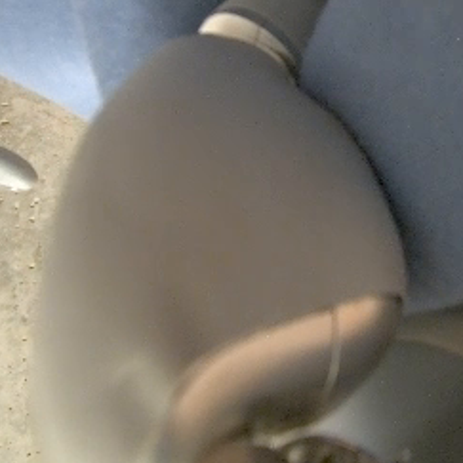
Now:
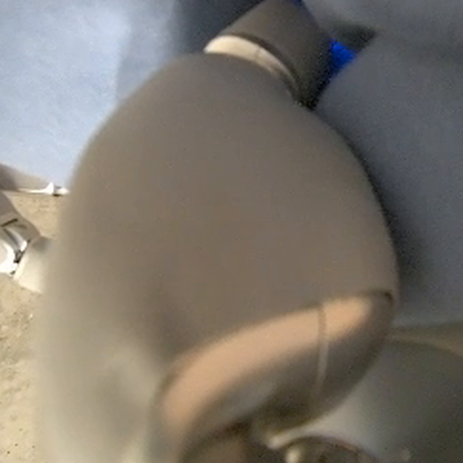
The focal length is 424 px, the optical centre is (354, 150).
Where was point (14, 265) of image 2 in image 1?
out of view
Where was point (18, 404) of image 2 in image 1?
out of view
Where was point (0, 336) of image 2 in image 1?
out of view
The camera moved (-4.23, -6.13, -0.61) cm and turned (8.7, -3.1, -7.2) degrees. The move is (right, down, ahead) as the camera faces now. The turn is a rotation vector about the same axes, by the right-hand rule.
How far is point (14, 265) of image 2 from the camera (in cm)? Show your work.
Same point in image 1: out of view, so can't triangulate
Depth by eye ~ 24.7 cm
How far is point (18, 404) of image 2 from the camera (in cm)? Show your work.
Same point in image 1: out of view, so can't triangulate
Depth by eye ~ 51.9 cm
